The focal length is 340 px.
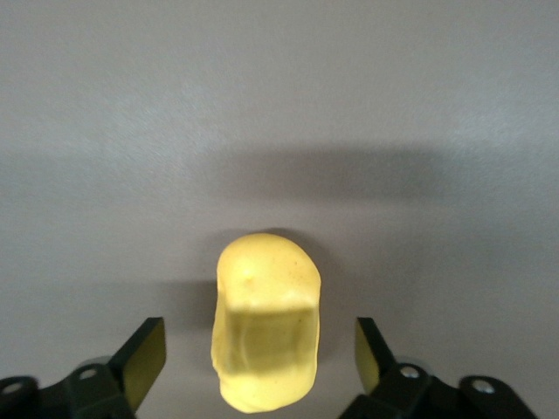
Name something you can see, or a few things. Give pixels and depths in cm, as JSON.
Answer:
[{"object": "potato", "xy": [265, 331], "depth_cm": 16.0}]

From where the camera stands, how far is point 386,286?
0.657 ft

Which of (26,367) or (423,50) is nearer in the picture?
(423,50)

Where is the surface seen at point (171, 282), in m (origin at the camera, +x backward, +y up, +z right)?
(-0.199, -0.041, -0.065)

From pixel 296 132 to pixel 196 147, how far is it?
0.056 metres

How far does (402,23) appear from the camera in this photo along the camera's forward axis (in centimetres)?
17.7

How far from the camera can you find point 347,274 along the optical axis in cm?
19.8

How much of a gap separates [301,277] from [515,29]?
0.565 ft

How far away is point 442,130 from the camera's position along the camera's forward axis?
186 millimetres

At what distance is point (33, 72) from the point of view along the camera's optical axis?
0.592 ft

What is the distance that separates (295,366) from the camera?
16.4cm

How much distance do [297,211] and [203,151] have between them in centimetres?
6.2

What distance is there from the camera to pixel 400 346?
20.6cm

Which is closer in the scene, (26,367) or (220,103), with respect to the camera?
(220,103)

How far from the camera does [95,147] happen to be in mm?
187

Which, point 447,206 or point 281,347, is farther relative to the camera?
point 447,206

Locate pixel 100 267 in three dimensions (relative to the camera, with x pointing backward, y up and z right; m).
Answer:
(-0.198, -0.032, -0.107)

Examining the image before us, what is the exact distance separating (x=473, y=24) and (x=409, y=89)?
1.82 inches
